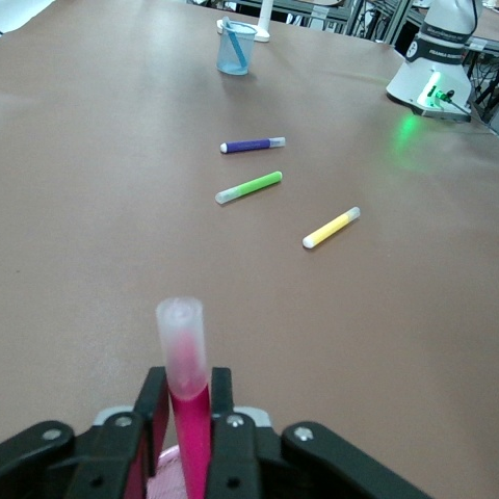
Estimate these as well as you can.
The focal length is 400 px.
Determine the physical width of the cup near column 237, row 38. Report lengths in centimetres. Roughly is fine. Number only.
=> 8
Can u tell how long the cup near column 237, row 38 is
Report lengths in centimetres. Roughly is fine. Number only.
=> 13
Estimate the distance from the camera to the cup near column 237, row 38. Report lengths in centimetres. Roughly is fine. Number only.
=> 96
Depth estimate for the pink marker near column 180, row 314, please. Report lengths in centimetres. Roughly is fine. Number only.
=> 13
